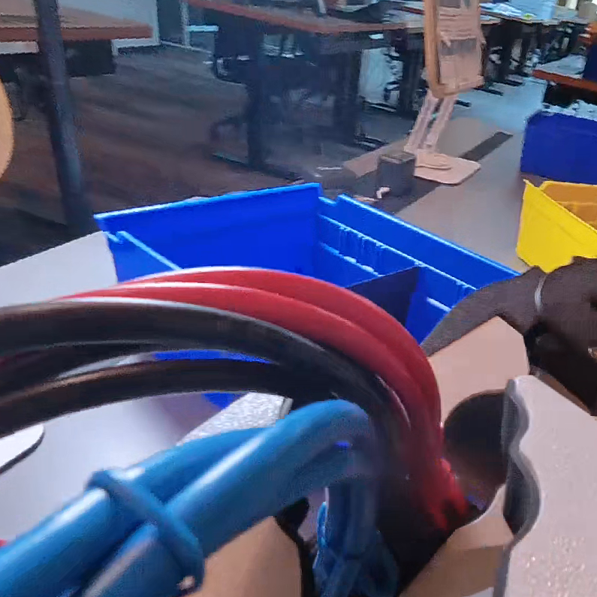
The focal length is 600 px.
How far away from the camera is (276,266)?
0.604 metres

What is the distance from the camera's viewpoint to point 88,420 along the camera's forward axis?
0.437 meters

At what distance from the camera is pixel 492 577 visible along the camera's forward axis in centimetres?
15.4

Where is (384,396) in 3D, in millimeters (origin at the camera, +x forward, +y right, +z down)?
(124, 19, 21)

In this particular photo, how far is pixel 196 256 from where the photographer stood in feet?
1.796

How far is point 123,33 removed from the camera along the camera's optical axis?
2.196m

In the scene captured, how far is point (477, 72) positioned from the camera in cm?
128.5

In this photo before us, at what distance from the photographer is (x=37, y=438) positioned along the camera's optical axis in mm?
413

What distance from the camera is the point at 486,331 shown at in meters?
0.206

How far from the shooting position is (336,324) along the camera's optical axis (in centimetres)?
11.6
